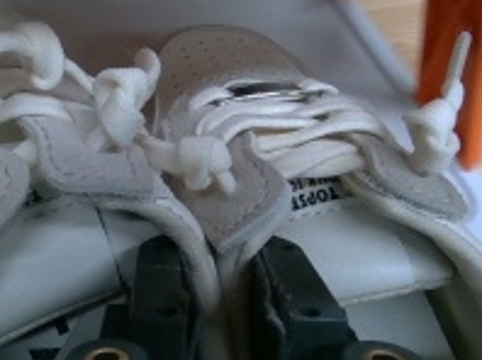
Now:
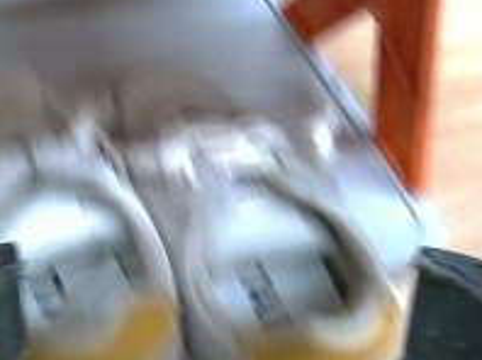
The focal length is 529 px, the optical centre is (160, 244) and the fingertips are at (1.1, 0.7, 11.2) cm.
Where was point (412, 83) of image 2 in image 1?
[472, 31]
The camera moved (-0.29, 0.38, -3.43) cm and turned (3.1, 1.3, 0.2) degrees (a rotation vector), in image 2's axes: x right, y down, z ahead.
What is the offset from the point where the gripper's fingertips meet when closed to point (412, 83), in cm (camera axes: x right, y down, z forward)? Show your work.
Match in image 1: (472, 31)
Lens distortion: small
Corrected for the turn = (472, 31) rotated by (-3.1, -1.3, -0.2) degrees = (449, 65)
Shift in x = 449 - 412 = 37 px
Pixels from centre = 449 - 160 = 289 px
Depth = (focal length * move right - pixels from centre * move ahead) / shift = (529 * (-0.29) - 289 * (-3.43)) / 37 = (-153.41 - (-991.27)) / 37 = 837.86 / 37 = 22.6 cm
Right of the camera = (x - centre x) * depth / focal length = (412 - 160) * 22.6 / 529 = 10.8 cm
Down from the camera = (y - centre y) * depth / focal length = (83 - 244) * 22.6 / 529 = -6.9 cm
From the fingertips = (right, down, depth) - fingertips = (10.8, -6.9, 22.6) - (1.1, 0.7, 11.2) = (9.7, -7.6, 11.4) cm
Between the fingers? no
